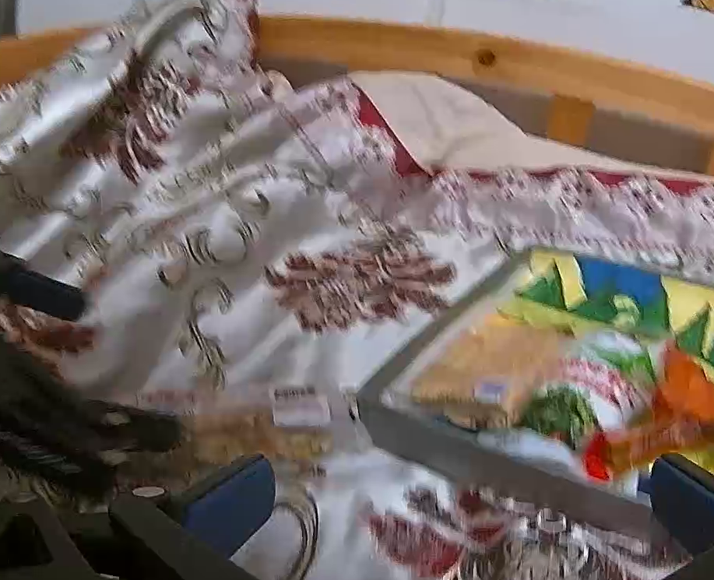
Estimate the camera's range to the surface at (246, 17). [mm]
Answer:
704 millimeters.
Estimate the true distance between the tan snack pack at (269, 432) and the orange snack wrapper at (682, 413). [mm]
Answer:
Roughly 220 millimeters.
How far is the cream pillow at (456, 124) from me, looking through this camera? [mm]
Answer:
Its depth is about 635 millimeters.
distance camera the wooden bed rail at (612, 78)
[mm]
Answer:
It's roughly 577 millimeters from the lens.
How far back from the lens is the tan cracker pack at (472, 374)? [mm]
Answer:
It's about 348 millimeters away.
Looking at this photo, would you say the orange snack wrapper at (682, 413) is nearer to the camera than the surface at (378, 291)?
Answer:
yes
